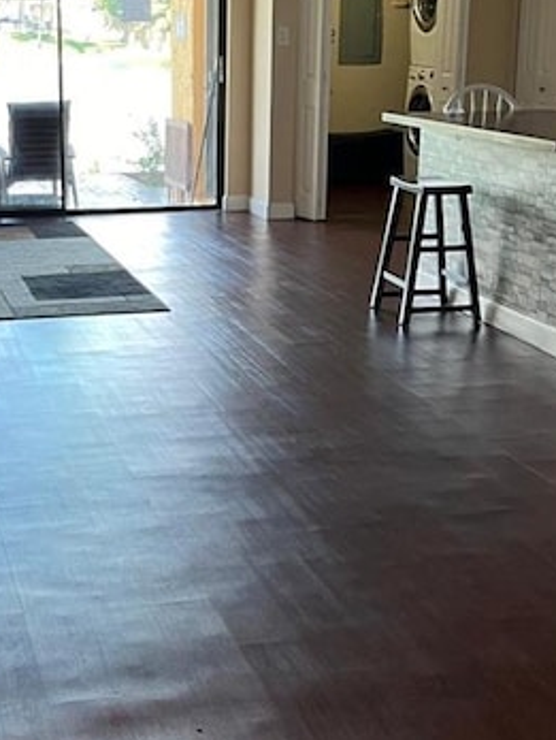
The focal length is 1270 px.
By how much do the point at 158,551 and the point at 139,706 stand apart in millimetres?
801

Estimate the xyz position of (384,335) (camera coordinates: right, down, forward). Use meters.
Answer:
(0.48, -0.16, 5.84)

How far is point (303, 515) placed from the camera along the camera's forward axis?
3.73 m

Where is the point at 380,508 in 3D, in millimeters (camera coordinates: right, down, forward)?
(297, 410, 3817)

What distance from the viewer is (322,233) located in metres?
8.55

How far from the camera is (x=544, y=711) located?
2742 millimetres

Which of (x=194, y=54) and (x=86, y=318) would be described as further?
(x=194, y=54)

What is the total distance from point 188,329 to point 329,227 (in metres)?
3.16

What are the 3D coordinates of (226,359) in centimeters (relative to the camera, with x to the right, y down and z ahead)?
(-22, -5, 538)

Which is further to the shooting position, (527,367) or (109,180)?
(109,180)

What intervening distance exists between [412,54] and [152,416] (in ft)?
22.7

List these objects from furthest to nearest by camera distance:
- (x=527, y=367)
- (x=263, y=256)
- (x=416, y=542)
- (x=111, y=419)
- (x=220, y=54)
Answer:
(x=220, y=54), (x=263, y=256), (x=527, y=367), (x=111, y=419), (x=416, y=542)

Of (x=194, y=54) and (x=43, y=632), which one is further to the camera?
(x=194, y=54)

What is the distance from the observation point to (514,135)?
5.44 metres

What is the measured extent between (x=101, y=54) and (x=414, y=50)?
2.70 m

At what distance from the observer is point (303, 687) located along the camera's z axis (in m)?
2.78

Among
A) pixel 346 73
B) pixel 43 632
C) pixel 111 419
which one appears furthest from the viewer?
pixel 346 73

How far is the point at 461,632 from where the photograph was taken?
10.1 ft

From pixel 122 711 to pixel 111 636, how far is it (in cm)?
33

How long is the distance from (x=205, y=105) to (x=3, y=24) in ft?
5.30

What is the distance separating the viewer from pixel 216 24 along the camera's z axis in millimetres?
9228

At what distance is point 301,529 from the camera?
3624mm

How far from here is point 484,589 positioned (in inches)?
130
